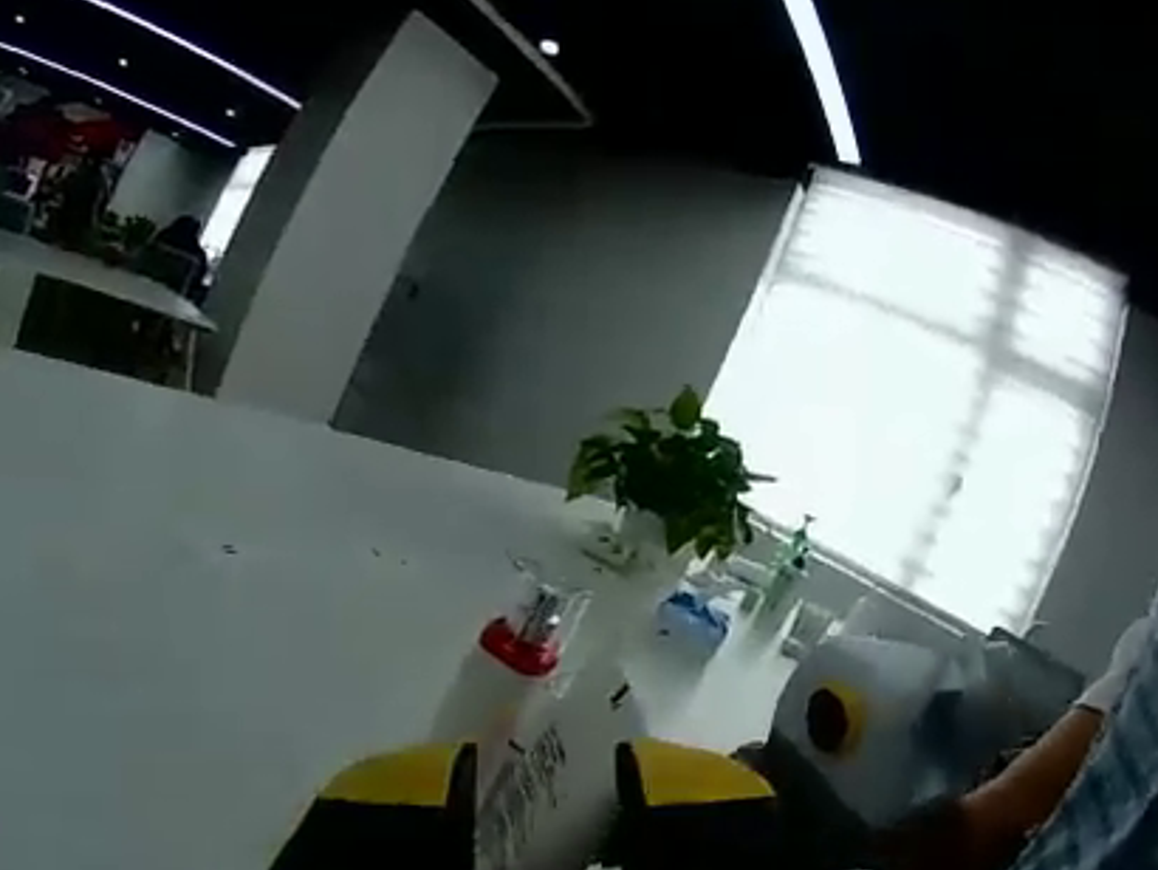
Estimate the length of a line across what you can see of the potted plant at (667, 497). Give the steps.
True size ~ 31.9 cm
Endpoints: (615, 432), (715, 555)
Size in pixels = sqrt((715 - 615)**2 + (555 - 432)**2) = 159 px
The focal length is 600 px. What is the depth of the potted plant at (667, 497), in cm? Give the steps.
Depth = focal length * true size / size in pixels = 600 * 31.9 / 159 = 120.4 cm
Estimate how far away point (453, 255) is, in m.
3.464
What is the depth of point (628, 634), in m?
0.783
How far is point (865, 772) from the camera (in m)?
0.151
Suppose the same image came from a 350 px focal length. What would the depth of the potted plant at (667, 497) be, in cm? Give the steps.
Depth = focal length * true size / size in pixels = 350 * 31.9 / 159 = 70.2 cm
